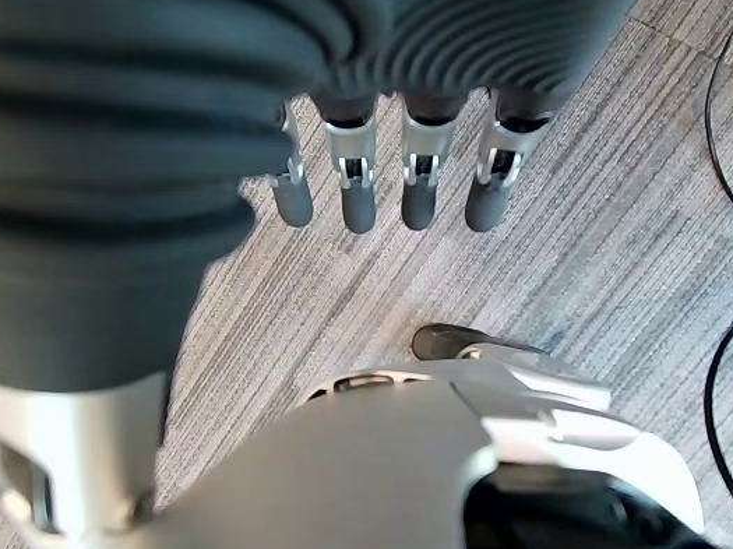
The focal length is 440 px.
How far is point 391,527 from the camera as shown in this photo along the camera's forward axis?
0.066 meters

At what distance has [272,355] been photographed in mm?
635

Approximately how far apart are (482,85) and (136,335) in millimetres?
80

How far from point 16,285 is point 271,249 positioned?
0.596 m

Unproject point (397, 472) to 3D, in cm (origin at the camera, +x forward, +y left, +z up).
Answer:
(7.7, -0.5, -3.6)

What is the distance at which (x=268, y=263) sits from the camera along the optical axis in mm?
639

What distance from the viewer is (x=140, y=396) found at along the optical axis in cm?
6.6

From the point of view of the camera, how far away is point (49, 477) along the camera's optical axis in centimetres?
6.3

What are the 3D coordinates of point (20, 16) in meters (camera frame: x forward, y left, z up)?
(0.042, 0.032, 0.024)

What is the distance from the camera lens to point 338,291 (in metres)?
0.620

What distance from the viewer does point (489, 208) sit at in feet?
0.548

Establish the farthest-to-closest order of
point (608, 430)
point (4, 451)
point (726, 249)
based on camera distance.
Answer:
point (726, 249), point (608, 430), point (4, 451)

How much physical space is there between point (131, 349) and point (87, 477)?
0.071ft

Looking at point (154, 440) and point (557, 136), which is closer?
point (154, 440)

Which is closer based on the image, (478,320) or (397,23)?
(397,23)

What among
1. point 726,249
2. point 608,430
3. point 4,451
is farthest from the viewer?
point 726,249

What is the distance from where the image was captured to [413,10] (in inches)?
2.73

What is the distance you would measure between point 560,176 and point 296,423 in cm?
57.1

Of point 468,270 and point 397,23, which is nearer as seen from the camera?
point 397,23

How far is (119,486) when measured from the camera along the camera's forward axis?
0.067 m

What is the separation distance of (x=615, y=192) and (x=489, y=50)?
569 mm

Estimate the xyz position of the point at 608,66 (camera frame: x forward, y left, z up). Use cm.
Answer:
(56.9, -30.0, 25.7)

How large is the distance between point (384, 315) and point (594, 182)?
0.316 metres
